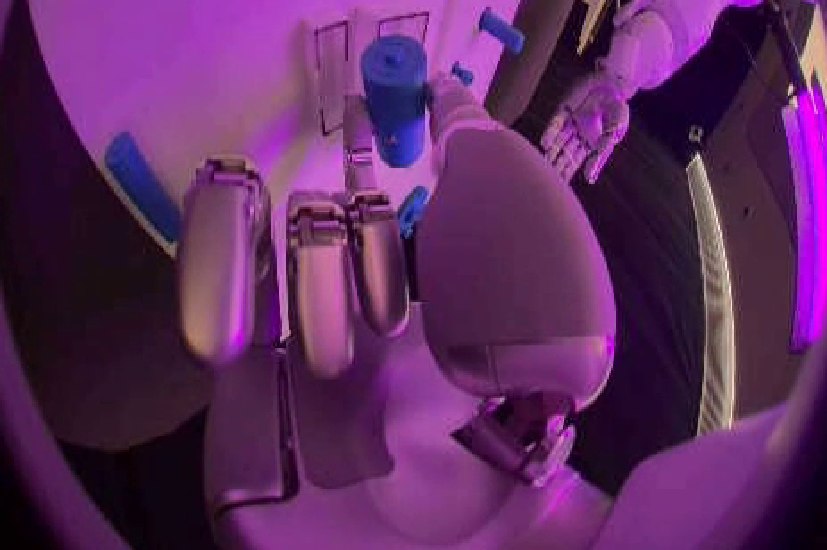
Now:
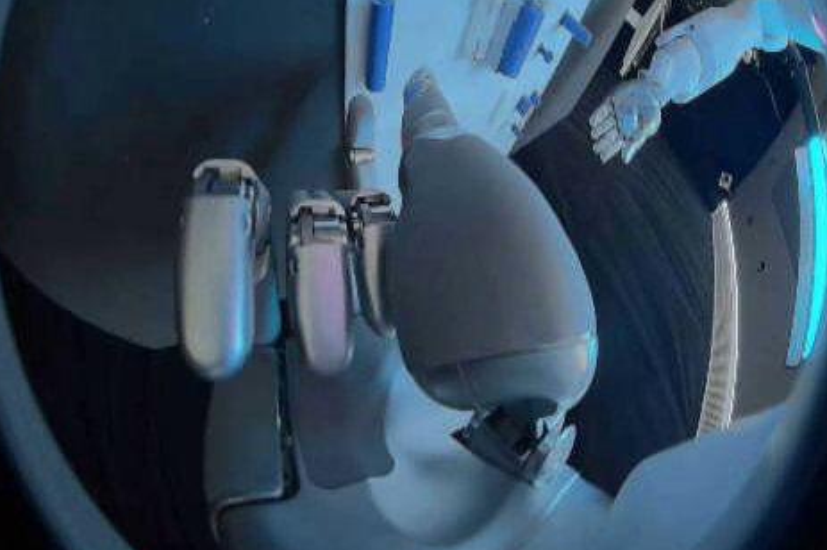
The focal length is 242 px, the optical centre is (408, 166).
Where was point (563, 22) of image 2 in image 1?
[484, 25]
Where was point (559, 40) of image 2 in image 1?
[489, 45]
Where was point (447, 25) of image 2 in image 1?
[261, 108]
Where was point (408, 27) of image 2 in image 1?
[195, 141]
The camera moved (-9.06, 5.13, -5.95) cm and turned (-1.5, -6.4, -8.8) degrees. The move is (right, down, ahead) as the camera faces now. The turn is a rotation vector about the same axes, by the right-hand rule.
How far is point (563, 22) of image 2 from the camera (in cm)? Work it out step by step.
Match in image 1: (484, 25)
Lens distortion: too large to triangulate
Depth ≈ 25.5 cm
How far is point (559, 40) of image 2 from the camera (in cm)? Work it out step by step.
Match in image 1: (489, 45)
Lens distortion: too large to triangulate
Depth ≈ 31.3 cm
